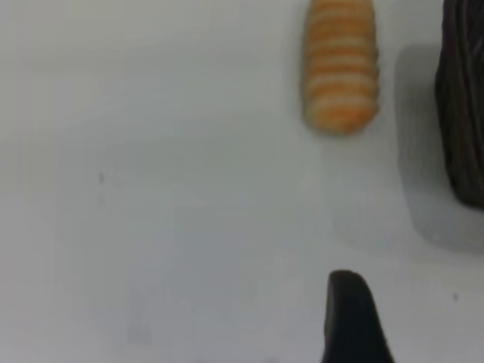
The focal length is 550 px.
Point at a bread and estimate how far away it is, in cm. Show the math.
Location: (340, 48)
Edges: (303, 60), (375, 56)
Span in the image = √((375 − 303)² + (60 − 56)²) = 72 px
Real span ≈ 6.2 cm
Depth = focal length × real span ÷ span in the image = 550 × 6.2 ÷ 72 = 47.4 cm
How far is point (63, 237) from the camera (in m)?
0.438
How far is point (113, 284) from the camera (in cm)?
42.7
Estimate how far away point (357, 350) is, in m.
0.092
